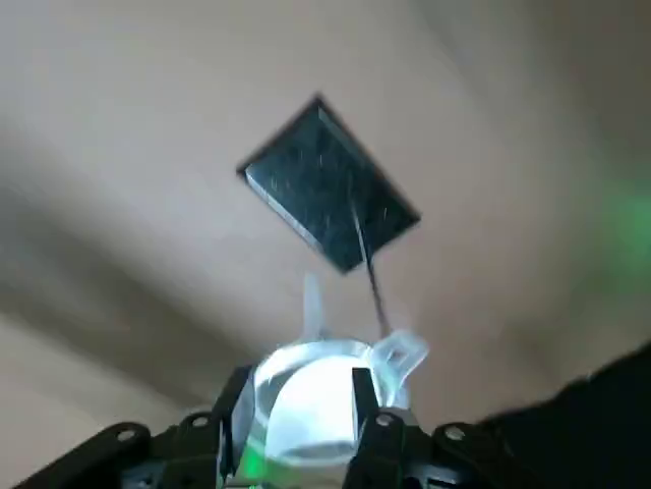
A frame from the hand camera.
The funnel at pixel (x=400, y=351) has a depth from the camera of 18.6 centimeters.
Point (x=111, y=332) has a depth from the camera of 59.7 centimeters.
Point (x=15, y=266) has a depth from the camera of 52.8 centimeters.
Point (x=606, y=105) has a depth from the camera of 46.5 centimeters.
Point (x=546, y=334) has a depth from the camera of 65.6 centimeters.
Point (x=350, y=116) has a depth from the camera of 45.5 centimeters.
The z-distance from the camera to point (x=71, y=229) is 50.5 centimeters.
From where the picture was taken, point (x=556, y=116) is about 46.8 centimeters away.
